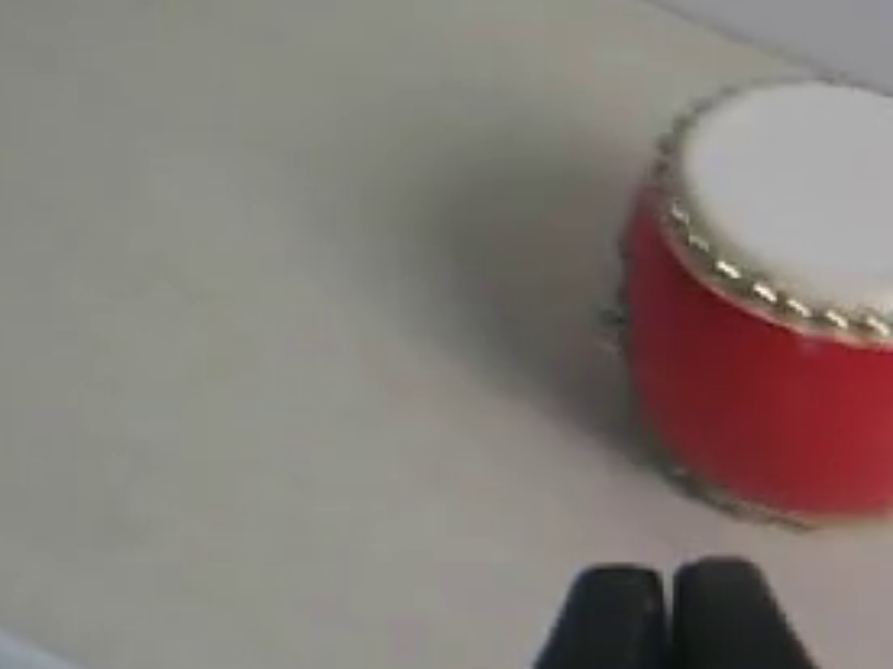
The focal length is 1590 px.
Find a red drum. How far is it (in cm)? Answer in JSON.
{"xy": [829, 247], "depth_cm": 48.3}
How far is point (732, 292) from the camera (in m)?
0.47
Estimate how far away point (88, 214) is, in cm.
60.6
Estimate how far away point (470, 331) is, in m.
0.59
